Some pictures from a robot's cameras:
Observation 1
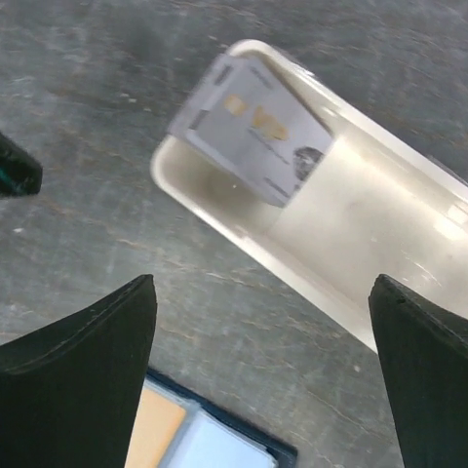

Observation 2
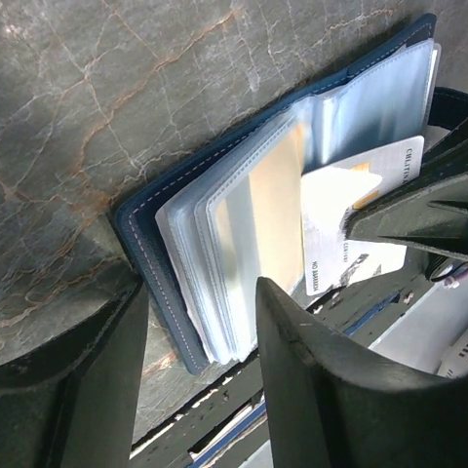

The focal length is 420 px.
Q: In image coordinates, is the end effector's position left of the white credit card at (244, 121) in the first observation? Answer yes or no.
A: No.
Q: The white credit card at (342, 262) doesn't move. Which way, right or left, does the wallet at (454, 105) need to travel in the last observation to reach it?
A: Left.
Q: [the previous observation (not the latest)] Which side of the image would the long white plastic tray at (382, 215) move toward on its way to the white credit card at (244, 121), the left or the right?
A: Left.
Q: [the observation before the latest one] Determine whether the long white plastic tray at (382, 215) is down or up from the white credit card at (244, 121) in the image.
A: Down.
